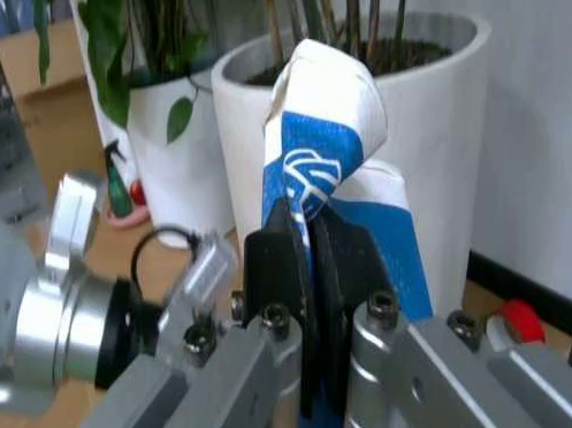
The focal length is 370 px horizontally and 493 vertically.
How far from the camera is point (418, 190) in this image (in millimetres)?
445

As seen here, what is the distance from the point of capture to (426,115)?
415 millimetres

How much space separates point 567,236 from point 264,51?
2.054 ft

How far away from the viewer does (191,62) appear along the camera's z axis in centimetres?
99.2

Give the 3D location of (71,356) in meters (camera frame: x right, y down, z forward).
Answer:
(-0.157, 0.078, 0.263)

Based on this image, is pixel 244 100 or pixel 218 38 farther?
pixel 218 38

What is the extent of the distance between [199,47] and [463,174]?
670 millimetres

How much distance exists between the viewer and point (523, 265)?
31.92 inches

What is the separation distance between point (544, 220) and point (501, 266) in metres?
0.124

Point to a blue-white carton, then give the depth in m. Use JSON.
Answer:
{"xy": [323, 146], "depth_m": 0.140}

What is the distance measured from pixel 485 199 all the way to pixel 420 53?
338 mm

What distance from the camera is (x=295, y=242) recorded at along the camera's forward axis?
118mm

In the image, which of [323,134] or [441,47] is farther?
[441,47]

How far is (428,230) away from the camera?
469 mm

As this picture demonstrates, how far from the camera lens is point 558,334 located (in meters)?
0.765

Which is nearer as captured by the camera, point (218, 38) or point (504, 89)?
point (504, 89)

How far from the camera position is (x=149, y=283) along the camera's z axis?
43.61 inches

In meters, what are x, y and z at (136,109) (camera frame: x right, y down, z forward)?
(-0.419, -0.218, 1.024)
